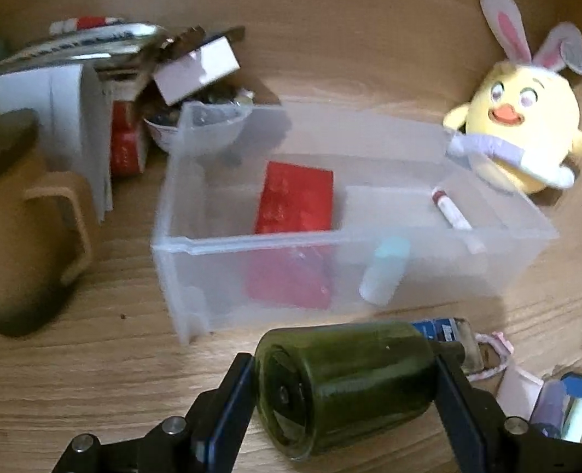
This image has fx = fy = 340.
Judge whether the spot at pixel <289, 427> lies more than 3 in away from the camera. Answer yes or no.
yes
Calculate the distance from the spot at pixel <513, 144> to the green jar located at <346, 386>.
approximately 13.5 in
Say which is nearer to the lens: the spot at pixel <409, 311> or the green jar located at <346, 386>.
the green jar located at <346, 386>
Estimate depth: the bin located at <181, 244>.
approximately 5.2 in
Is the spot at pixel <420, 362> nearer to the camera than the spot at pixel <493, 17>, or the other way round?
the spot at pixel <420, 362>
